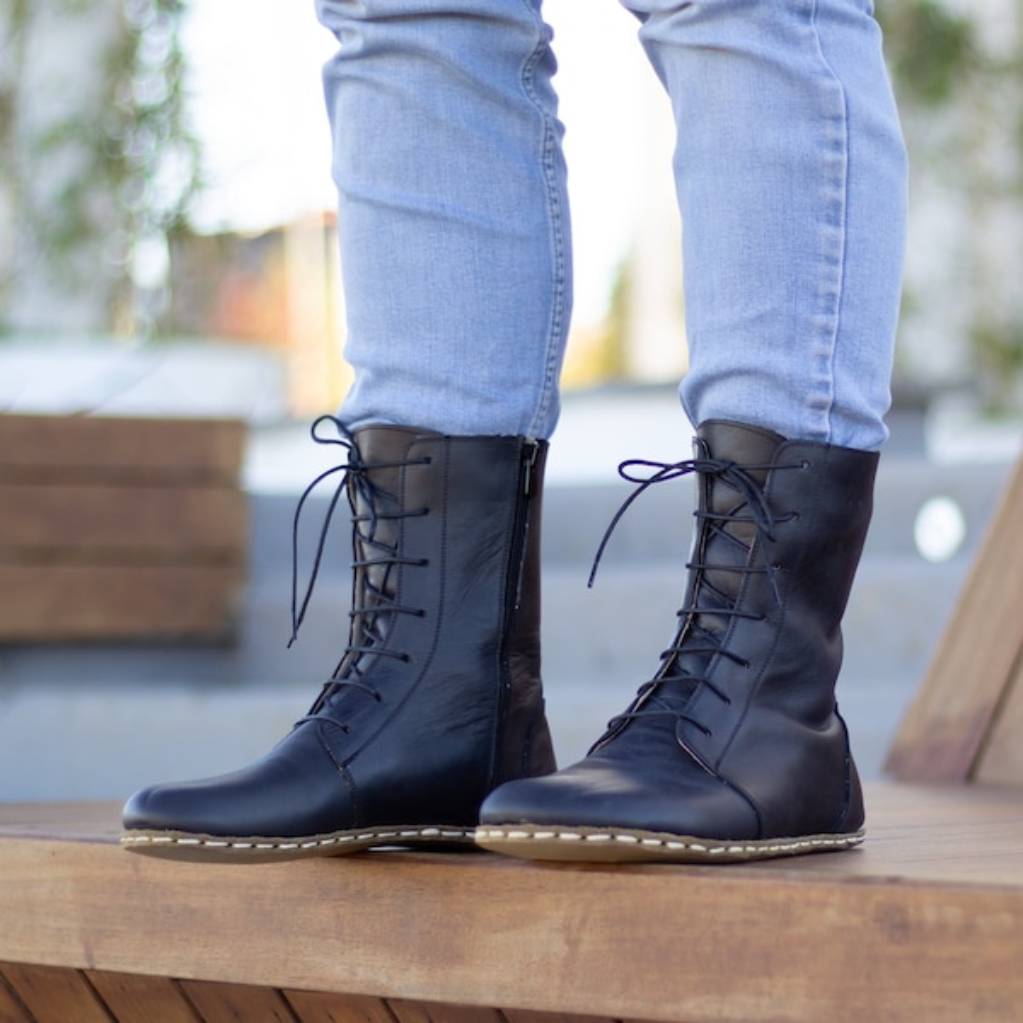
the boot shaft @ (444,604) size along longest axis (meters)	0.22
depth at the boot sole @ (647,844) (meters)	1.38
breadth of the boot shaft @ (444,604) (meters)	0.12
